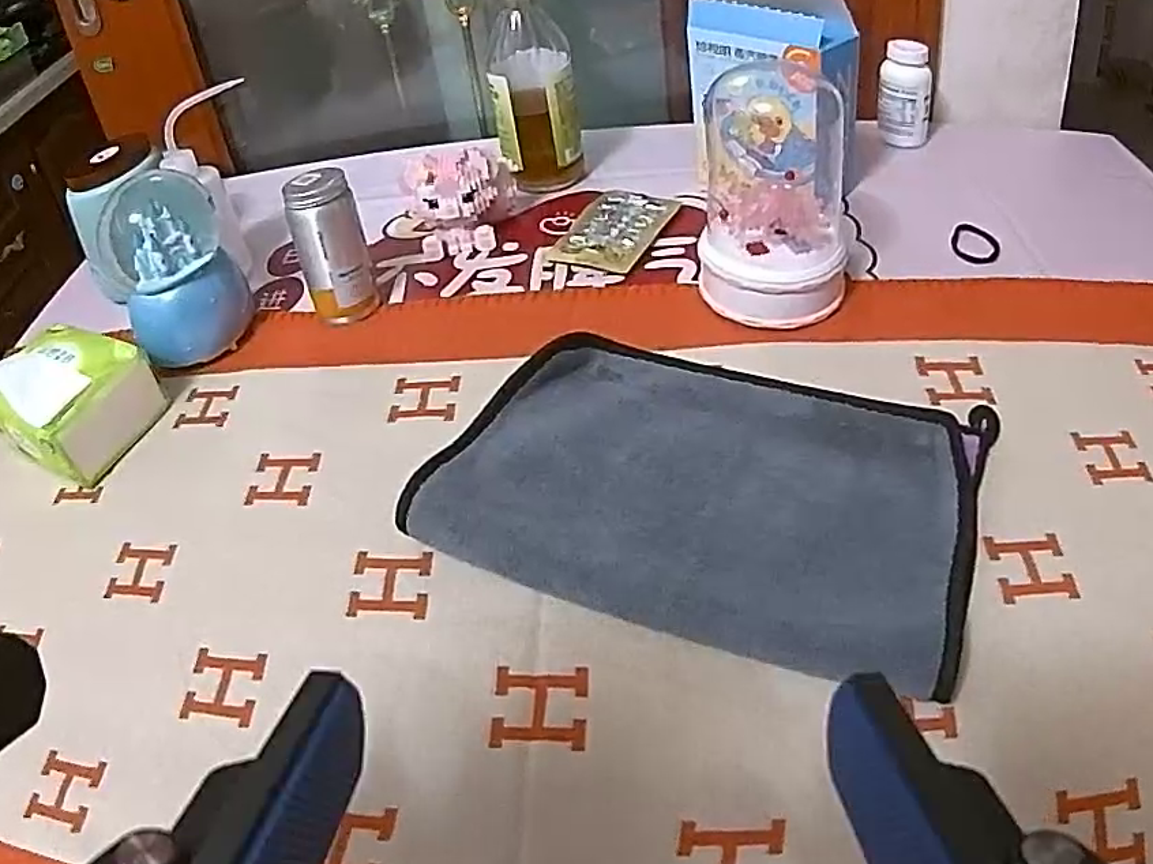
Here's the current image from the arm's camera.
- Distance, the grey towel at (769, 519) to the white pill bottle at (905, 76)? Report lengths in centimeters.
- I'd say 50.5 cm.
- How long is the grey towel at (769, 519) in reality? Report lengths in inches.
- Maybe 12.1 in.
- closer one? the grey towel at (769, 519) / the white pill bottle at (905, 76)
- It looks like the grey towel is nearer.
